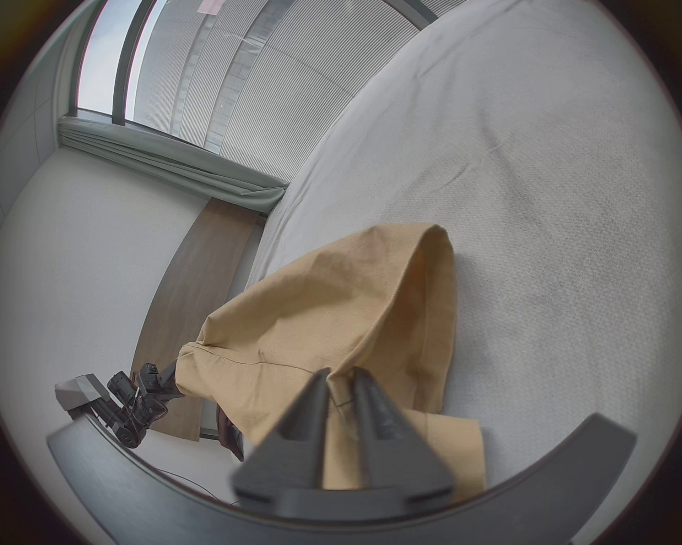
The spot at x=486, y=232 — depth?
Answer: 9.0 cm
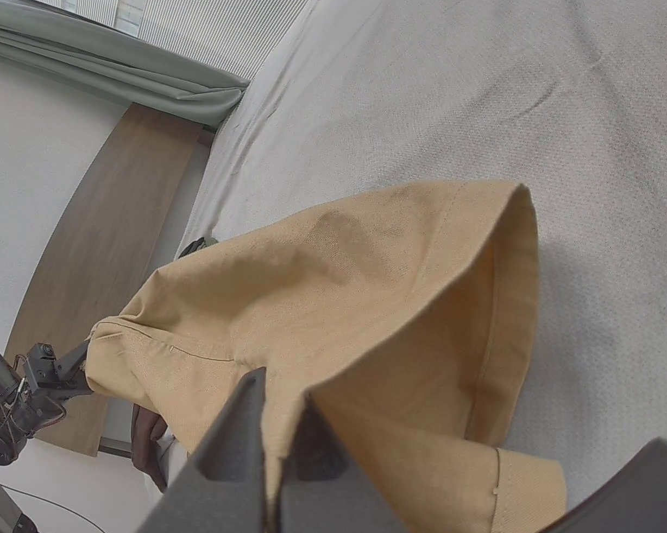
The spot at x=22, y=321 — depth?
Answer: 56.8 cm
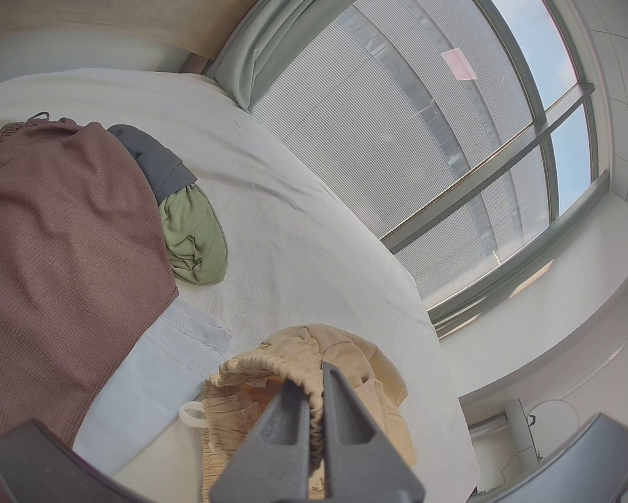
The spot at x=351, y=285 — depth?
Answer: 57.1 cm
